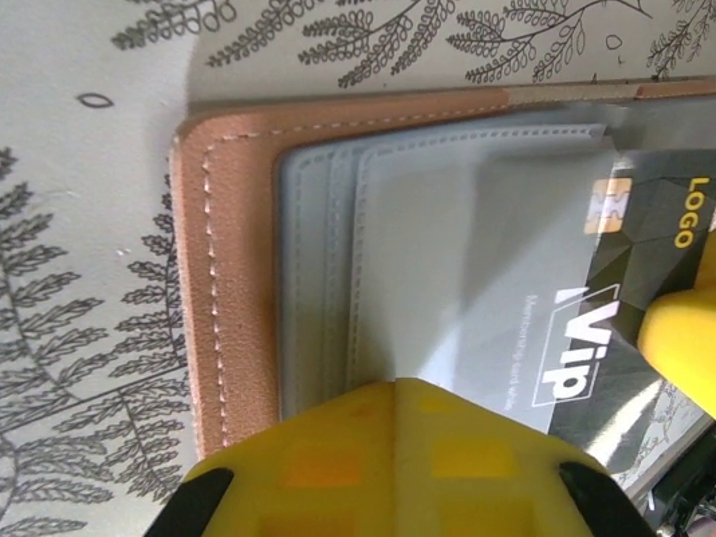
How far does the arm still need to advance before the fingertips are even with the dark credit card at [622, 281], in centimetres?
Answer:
Roughly 2.4 centimetres.
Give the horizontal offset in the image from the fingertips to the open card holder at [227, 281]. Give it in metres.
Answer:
Left: 0.023 metres.
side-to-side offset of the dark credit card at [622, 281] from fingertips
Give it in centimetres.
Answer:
Right: 4.8 centimetres.
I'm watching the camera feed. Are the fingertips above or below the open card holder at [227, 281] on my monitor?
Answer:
Below.
